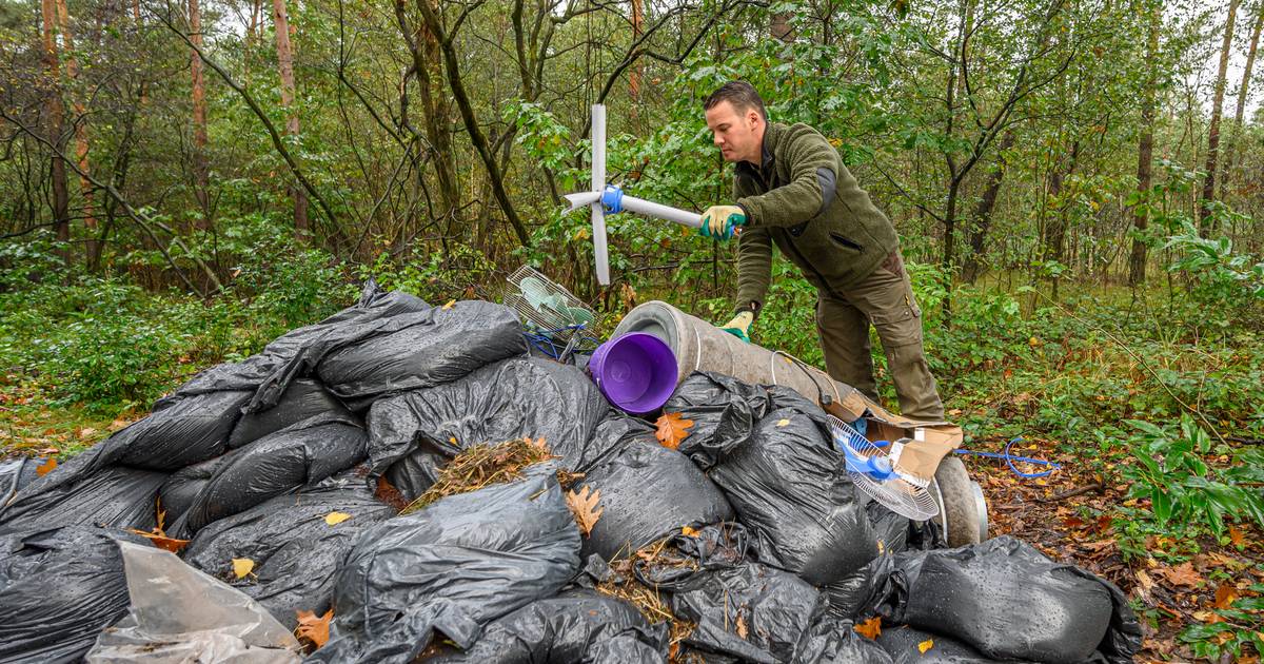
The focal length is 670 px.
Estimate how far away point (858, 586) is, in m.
2.08
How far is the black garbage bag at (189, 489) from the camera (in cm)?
243.6
